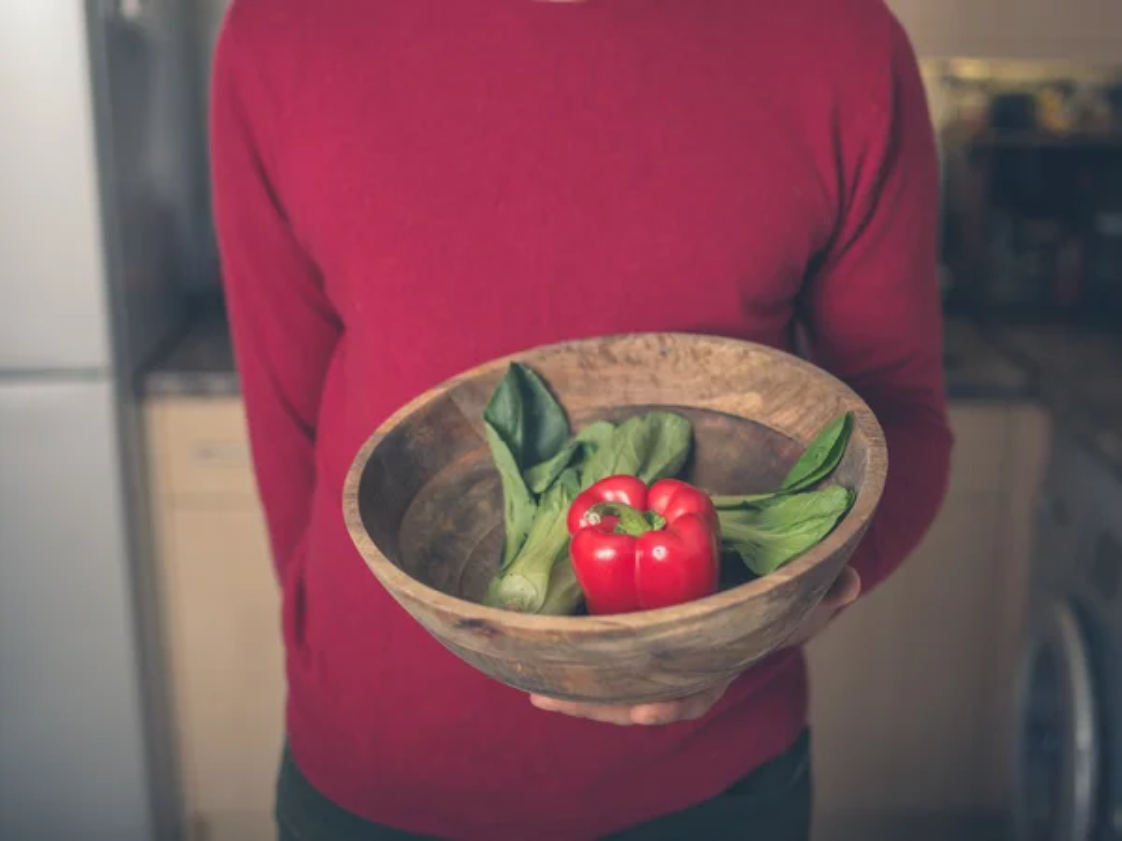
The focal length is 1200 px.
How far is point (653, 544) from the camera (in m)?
0.689
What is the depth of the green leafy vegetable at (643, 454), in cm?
78.9
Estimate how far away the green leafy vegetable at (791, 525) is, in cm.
69.1
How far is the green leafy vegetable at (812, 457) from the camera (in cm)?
71.3
